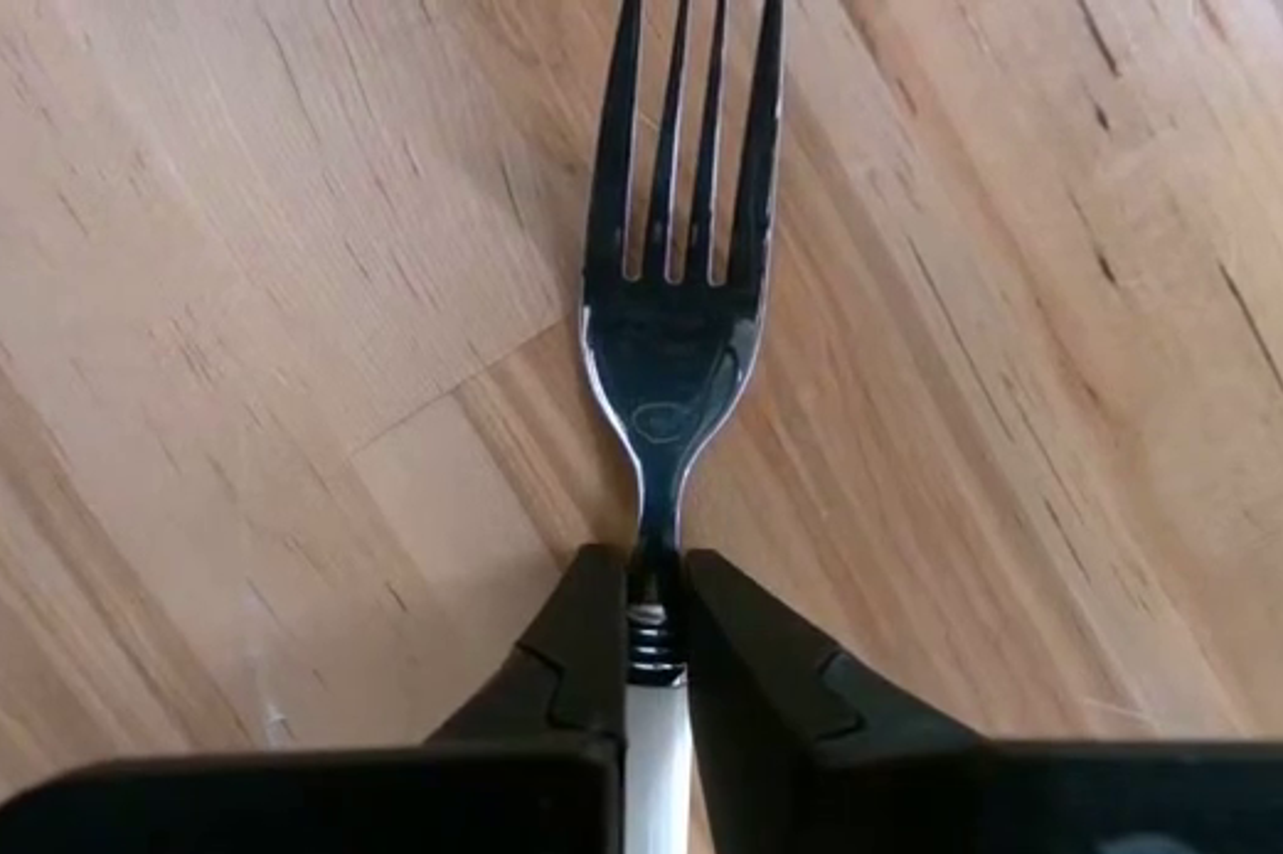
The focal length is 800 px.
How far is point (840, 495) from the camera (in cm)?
10.0
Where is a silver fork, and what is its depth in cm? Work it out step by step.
Location: (668, 323)
Edges: (582, 330), (756, 346)
Size in the image = √((756 - 582)² + (346 - 330)²) = 175 px
True size ≈ 2.1 cm
Depth = focal length · true size / size in the image = 800 · 2.1 / 175 = 9.6 cm
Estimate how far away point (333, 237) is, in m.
0.10
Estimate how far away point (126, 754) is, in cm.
10.6
